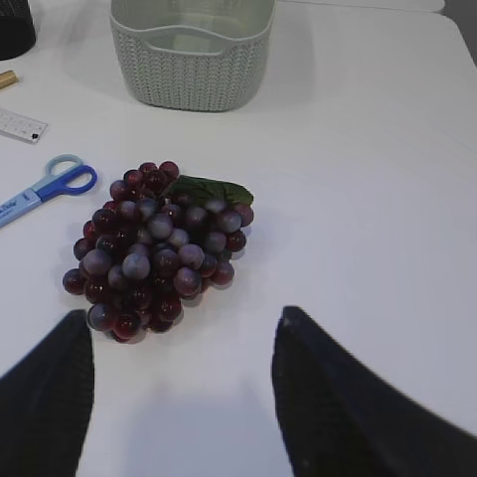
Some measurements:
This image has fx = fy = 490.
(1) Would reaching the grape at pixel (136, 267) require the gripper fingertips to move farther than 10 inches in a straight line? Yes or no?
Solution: No.
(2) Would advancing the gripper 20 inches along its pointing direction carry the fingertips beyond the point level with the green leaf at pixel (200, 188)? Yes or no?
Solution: Yes.
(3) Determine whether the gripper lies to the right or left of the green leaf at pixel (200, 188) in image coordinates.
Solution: Left.
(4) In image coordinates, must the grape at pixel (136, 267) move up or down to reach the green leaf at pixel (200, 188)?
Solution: Up.
